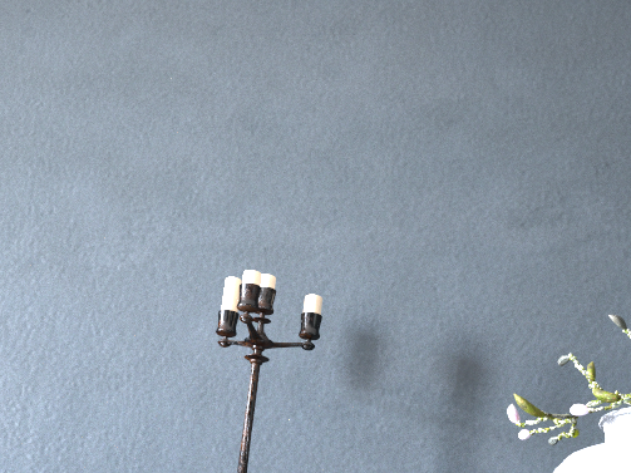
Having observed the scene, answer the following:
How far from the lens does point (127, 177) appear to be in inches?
68.0

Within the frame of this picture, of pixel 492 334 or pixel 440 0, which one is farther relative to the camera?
pixel 440 0

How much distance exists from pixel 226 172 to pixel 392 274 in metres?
0.31

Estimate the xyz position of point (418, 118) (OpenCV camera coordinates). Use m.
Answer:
(0.15, -0.18, 1.71)

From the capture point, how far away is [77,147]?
176 centimetres

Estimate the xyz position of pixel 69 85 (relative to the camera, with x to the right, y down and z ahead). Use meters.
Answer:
(-0.40, -0.24, 1.81)

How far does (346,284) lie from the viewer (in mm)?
1616

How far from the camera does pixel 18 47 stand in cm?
185

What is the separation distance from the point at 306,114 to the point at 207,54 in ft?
0.66

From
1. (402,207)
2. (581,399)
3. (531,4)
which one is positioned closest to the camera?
(581,399)

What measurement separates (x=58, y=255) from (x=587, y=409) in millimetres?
849

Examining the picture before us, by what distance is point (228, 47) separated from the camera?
71.0 inches

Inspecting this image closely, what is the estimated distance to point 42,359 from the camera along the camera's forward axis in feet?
5.31

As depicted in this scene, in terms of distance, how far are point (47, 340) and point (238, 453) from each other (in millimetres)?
343

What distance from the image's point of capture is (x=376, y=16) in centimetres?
180

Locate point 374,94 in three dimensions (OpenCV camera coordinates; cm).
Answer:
(9, -22, 174)

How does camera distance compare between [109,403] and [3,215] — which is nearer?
[109,403]

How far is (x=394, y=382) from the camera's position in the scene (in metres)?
1.55

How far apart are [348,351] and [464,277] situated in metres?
0.20

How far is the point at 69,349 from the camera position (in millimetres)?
1619

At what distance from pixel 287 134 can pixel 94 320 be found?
0.41 m

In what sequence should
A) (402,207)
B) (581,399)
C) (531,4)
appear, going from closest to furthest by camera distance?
(581,399), (402,207), (531,4)

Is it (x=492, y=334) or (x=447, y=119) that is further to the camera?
(x=447, y=119)
